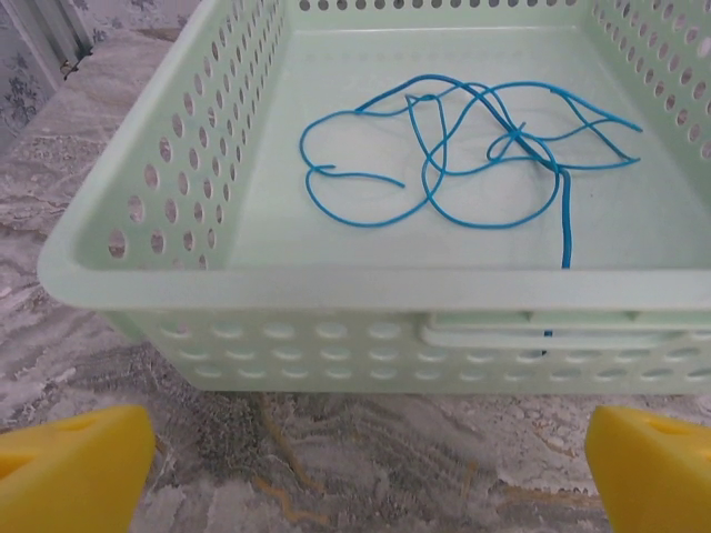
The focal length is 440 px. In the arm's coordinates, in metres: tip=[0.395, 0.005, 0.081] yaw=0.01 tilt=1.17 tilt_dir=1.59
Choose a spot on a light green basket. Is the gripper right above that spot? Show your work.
Light green basket: at (167, 167)
Spot straight below the gripper: (371, 504)
Offset right in the image ≈ -0.069 m
Offset up in the image ≈ 0.090 m
Image right, in the arm's axes = (cos(yaw), sin(yaw)) = (cos(0.01), sin(0.01)) = (1.000, 0.010)
Image up, in the arm's axes = (-sin(yaw), cos(yaw)) = (-0.010, 1.000)
Move = offset right × image right + offset up × image up = -0.069 × (1.000, 0.010) + 0.090 × (-0.010, 1.000) = (-0.070, 0.089) m
New position = tip + move = (0.395, 0.005) + (-0.070, 0.089) = (0.325, 0.094) m
Length of the move = √((-0.070)² + 0.089²) = 0.113 m
Lined up (within 0.02 m)? 0.113 ≥ 0.02, so no
